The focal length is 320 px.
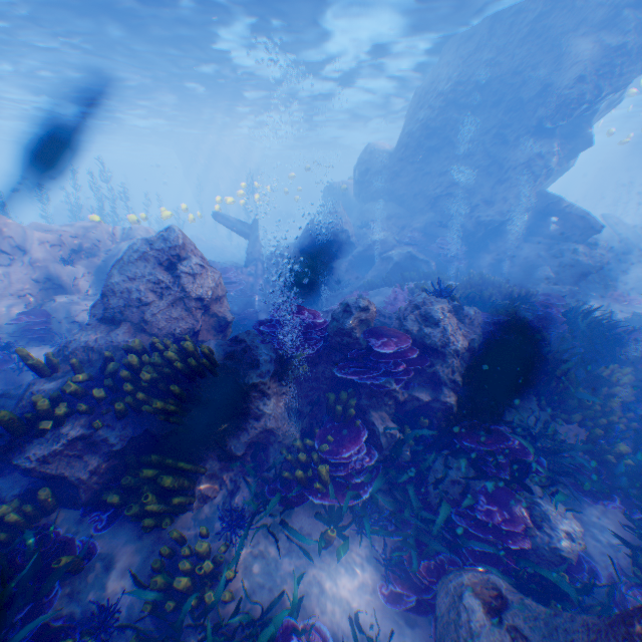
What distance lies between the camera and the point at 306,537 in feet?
15.6

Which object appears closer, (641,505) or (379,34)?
(641,505)

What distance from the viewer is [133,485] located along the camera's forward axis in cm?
505

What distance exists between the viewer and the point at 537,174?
48.9 ft

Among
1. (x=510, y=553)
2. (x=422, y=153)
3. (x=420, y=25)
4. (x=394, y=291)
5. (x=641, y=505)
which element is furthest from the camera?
(x=422, y=153)

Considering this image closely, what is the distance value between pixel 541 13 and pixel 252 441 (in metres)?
19.0

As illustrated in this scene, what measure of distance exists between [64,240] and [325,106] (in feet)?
83.1

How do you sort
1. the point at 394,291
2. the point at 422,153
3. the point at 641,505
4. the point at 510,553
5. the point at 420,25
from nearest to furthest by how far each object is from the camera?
1. the point at 510,553
2. the point at 641,505
3. the point at 394,291
4. the point at 420,25
5. the point at 422,153

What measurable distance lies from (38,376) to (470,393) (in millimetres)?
8659

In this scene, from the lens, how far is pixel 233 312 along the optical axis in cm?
1420

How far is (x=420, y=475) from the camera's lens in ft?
20.1

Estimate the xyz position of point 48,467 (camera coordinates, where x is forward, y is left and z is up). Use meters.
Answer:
(4.75, 4.03, -2.17)

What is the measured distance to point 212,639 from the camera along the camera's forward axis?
370 centimetres

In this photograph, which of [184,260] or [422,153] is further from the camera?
[422,153]

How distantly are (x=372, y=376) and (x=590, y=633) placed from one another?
12.8 feet

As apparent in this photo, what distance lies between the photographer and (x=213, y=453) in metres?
5.59

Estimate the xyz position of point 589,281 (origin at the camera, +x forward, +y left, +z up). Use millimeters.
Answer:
(17609, -14720, 2174)

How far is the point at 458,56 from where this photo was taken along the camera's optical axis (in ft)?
50.4

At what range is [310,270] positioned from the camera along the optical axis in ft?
51.7

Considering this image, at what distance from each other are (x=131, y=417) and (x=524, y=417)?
789 centimetres

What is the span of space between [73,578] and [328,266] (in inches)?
606

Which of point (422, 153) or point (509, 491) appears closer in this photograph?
point (509, 491)

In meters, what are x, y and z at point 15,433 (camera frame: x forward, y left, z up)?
(4.55, 4.33, -1.60)
